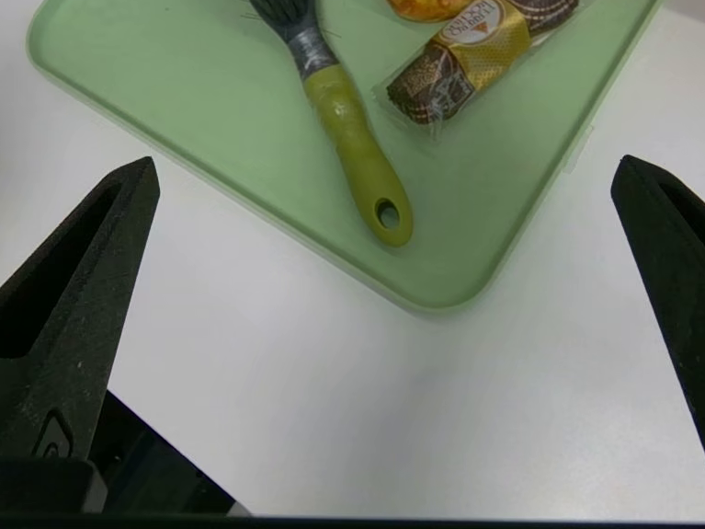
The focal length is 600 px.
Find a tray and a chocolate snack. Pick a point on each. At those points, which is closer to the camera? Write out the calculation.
Tray: pixel (153, 42), depth ~ 42.2 cm
Chocolate snack: pixel (468, 56), depth ~ 32.6 cm
Comparison: 32.6 < 42.2
Closer to the camera: chocolate snack
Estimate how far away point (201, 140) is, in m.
0.392
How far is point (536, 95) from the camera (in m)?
0.343
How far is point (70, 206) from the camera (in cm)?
40.6
